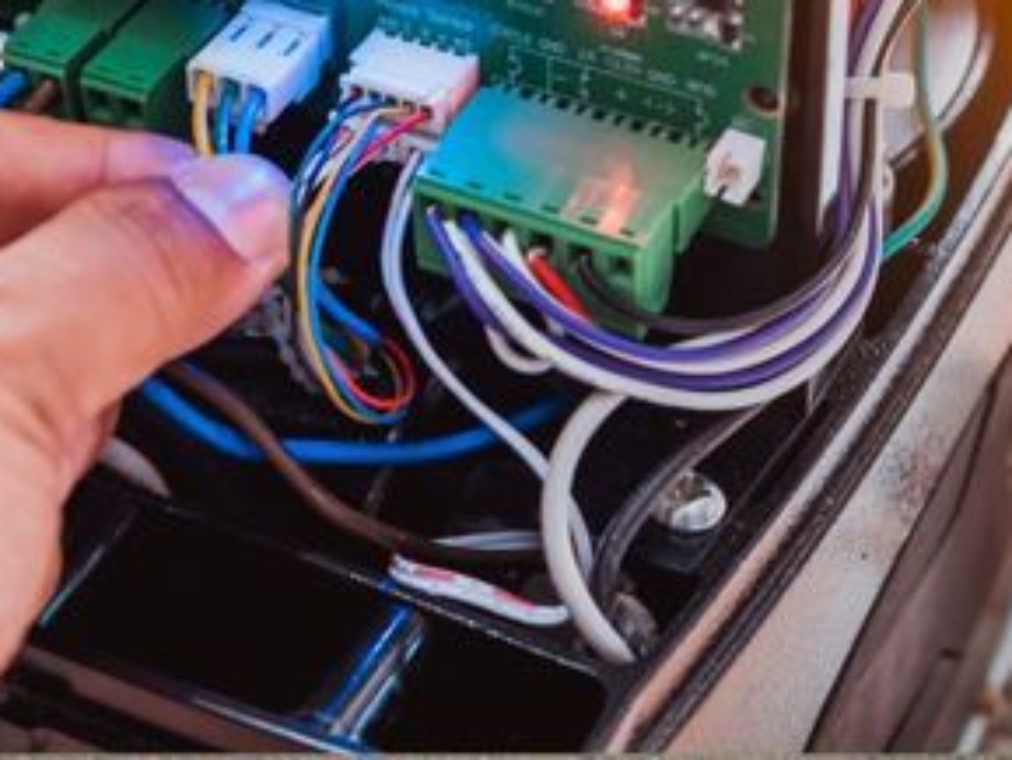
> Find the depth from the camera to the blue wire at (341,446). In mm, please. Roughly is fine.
491 millimeters
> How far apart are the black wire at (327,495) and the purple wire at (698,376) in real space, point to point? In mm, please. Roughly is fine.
50 millimeters
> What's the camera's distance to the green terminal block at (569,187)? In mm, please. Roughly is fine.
465 millimeters
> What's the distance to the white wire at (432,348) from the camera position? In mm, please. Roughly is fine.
486 millimeters
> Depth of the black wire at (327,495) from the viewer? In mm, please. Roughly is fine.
477 millimeters
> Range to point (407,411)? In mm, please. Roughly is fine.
502 millimeters
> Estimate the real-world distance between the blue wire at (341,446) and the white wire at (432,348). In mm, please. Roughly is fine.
19 millimeters
